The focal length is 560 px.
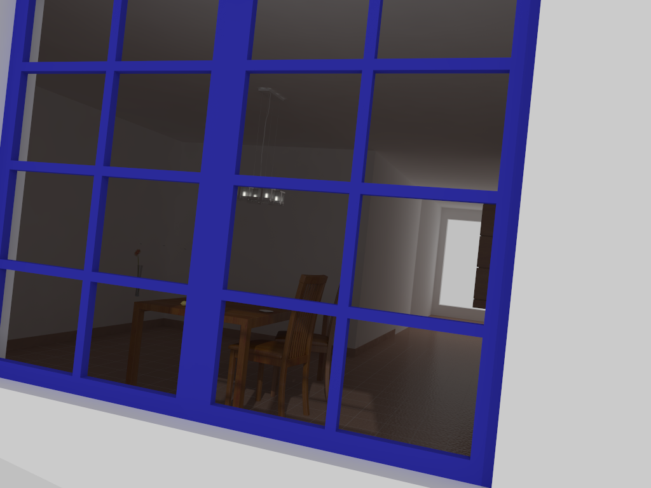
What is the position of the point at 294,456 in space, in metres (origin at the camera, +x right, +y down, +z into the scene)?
(-0.08, 0.55, 1.46)

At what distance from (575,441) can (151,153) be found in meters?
6.58

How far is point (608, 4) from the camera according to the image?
127 centimetres

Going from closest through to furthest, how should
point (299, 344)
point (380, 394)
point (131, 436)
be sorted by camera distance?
point (131, 436) → point (299, 344) → point (380, 394)

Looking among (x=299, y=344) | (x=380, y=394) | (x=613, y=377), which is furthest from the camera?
(x=380, y=394)

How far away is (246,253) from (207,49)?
3802 millimetres

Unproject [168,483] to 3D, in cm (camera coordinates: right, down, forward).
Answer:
(-44, 67, 157)

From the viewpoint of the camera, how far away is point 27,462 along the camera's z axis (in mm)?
1732

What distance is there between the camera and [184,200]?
24.9ft

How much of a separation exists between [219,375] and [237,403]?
149 cm

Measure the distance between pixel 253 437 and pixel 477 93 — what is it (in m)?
3.29

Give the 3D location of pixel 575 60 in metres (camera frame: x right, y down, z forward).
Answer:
(0.57, -0.42, 1.29)

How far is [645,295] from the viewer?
1.22 m

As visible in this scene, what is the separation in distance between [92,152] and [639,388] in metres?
5.95

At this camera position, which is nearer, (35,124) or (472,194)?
(472,194)

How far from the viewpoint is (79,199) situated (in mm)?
5952

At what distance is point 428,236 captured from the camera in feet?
37.9

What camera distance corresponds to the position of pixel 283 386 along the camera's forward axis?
3.94 metres

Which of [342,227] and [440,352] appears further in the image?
[440,352]

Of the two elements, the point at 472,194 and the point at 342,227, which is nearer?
the point at 472,194

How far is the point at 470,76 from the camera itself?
3.76 meters

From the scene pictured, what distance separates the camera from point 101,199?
5.89 ft

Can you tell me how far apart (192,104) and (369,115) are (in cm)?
421
